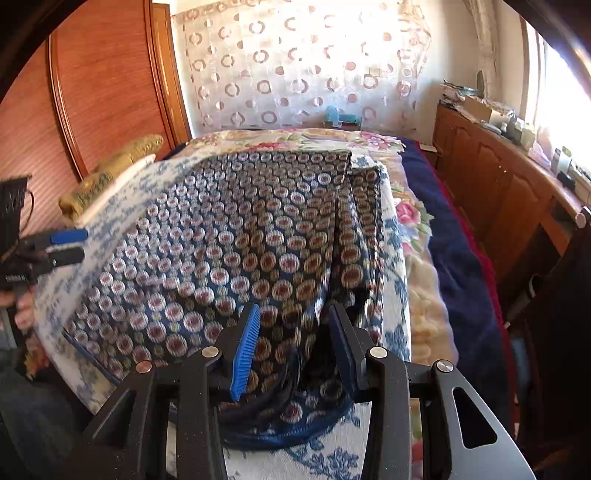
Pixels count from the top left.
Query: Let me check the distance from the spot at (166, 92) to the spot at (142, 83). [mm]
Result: roughly 218 millimetres
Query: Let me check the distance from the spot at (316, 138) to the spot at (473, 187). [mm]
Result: roughly 1054 millimetres
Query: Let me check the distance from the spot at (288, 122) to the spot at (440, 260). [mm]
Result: roughly 1819 millimetres
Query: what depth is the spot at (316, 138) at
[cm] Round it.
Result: roughly 122 centimetres
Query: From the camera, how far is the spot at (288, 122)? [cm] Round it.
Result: roughly 185 centimetres
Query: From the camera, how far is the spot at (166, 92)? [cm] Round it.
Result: roughly 101 centimetres
